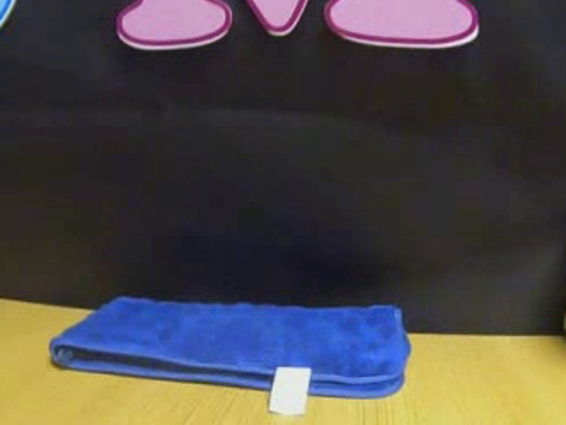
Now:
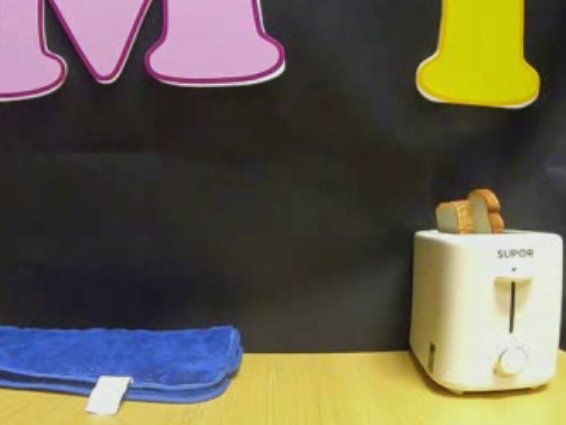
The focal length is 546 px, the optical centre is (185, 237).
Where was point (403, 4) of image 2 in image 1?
out of view
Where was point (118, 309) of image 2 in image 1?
[273, 285]
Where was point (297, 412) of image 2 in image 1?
[485, 408]
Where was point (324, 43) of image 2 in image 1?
[510, 12]
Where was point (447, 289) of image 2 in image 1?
out of view
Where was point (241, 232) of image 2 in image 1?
[415, 208]
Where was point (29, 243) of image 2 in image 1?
[178, 210]
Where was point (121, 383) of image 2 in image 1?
[302, 376]
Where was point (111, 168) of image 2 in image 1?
[280, 130]
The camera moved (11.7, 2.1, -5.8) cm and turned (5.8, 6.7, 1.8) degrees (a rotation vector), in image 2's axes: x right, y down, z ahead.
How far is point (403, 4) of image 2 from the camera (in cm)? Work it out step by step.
Same point in image 1: out of view, so can't triangulate
Estimated depth ≈ 52.7 cm
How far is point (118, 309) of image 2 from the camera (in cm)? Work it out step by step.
Same point in image 1: (273, 285)
Lens distortion: too large to triangulate
Estimated depth ≈ 68.3 cm
